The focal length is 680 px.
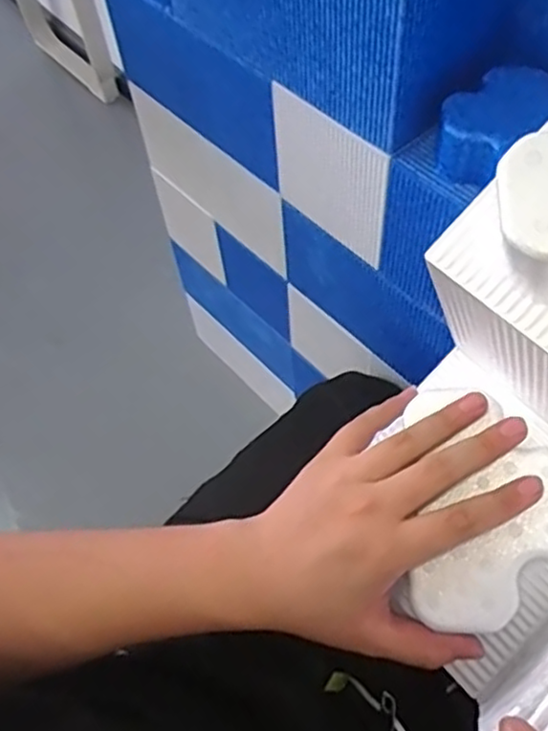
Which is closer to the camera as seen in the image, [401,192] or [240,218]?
[401,192]

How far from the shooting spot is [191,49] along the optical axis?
0.728 meters

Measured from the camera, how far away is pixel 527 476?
371 millimetres

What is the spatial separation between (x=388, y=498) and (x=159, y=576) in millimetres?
131

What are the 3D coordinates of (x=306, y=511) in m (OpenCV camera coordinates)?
(0.019, 0.081, 0.390)

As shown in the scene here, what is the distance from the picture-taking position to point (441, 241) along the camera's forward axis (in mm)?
321

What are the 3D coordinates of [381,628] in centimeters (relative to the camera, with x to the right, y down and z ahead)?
(5.9, 14.1, 37.7)

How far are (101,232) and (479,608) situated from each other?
1.505m

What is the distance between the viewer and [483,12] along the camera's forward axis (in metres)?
0.522

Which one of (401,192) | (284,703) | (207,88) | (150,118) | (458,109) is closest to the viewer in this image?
(284,703)

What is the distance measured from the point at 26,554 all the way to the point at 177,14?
0.539 m

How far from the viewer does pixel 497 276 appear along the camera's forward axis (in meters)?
0.308

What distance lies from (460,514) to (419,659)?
0.081 metres

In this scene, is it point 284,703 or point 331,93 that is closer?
point 284,703

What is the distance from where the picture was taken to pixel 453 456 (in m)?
0.374

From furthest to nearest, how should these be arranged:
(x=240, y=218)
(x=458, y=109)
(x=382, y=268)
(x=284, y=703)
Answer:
(x=240, y=218) > (x=382, y=268) > (x=458, y=109) > (x=284, y=703)

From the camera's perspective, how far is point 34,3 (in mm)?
1844

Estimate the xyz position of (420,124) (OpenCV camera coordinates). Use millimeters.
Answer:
(124, -204, 557)

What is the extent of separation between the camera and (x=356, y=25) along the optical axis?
49.6 cm

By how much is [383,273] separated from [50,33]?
5.564 ft

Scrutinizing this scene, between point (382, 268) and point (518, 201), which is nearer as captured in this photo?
point (518, 201)

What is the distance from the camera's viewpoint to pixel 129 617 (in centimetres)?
39.1

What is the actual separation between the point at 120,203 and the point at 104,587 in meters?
1.421
